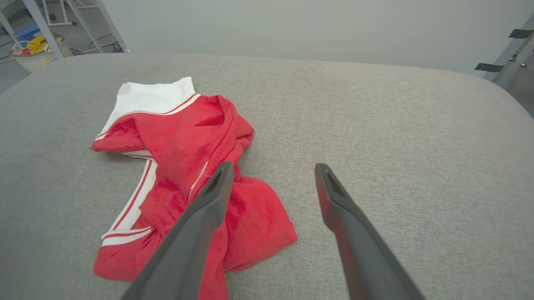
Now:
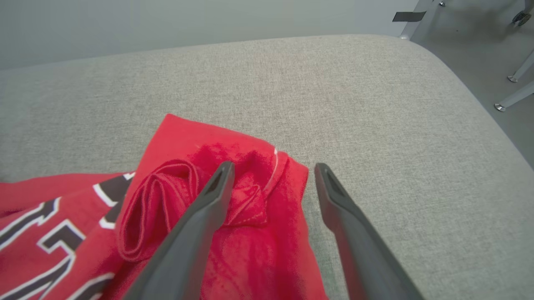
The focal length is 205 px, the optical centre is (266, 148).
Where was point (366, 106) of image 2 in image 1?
[460, 105]
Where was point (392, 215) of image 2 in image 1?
[475, 149]
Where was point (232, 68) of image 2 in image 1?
[377, 74]
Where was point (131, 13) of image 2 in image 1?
[288, 37]
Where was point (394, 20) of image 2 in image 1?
[476, 68]
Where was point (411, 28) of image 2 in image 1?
[490, 76]
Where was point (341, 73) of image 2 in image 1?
[444, 87]
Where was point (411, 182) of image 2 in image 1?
[486, 141]
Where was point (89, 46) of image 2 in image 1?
[249, 53]
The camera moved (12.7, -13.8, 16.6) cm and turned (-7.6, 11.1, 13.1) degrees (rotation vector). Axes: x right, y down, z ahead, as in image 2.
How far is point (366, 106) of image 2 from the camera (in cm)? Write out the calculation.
Same point in image 1: (460, 105)
Lens distortion: too large to triangulate
Depth ≈ 18.8 cm
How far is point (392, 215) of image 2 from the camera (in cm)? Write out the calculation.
Same point in image 1: (475, 149)
Lens distortion: too large to triangulate
Depth ≈ 13.7 cm
